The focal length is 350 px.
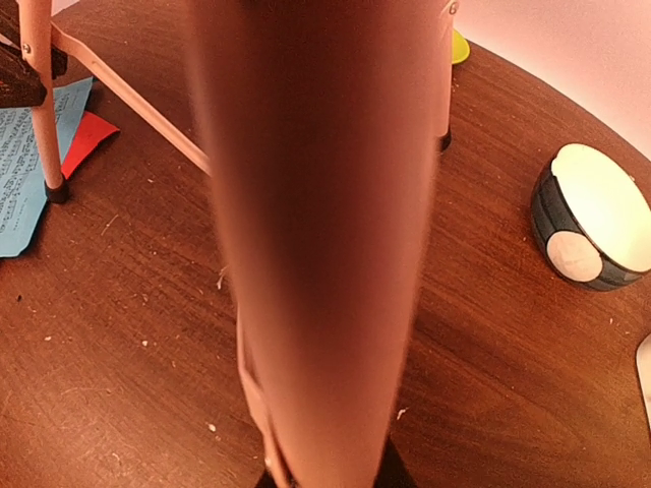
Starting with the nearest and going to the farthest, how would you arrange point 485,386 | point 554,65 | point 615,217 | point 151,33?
point 485,386, point 615,217, point 151,33, point 554,65

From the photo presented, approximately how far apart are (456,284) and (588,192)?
0.467 feet

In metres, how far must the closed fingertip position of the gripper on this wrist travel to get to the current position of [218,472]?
0.102

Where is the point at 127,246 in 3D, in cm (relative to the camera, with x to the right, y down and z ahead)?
(-13.2, 0.3, 19.9)

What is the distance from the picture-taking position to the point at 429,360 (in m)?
0.187

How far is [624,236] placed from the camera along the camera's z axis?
205mm

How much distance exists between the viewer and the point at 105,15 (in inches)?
14.07

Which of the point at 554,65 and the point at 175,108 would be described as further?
the point at 554,65

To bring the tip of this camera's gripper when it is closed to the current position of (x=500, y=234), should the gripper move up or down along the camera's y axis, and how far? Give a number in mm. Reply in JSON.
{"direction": "up", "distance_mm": 60}

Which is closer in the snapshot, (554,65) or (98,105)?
(98,105)

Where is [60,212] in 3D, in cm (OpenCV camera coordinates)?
(-20.2, -2.1, 20.3)

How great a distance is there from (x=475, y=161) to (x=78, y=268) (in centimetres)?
31.5

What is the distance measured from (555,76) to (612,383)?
40.4 cm

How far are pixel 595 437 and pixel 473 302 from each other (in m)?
0.144

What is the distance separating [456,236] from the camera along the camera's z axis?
231 millimetres

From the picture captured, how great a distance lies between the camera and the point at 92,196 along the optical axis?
213mm

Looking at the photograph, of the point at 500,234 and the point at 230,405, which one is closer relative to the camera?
the point at 230,405

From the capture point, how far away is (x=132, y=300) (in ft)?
0.599

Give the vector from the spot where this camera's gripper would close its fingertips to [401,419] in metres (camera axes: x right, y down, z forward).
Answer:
(0.037, 0.043, 0.077)

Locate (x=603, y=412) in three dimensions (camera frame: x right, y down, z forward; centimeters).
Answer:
(20.0, 12.5, 17.5)

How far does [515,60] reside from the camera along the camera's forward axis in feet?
1.295

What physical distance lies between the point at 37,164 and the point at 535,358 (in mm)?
415

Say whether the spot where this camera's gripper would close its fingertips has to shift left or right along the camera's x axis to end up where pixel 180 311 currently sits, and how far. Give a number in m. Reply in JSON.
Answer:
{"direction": "left", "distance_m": 0.088}

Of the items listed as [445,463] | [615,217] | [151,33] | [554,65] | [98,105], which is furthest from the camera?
[554,65]

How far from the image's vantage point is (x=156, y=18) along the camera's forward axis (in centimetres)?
34.9

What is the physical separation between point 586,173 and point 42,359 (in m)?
0.406

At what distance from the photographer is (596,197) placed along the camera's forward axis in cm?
22.1
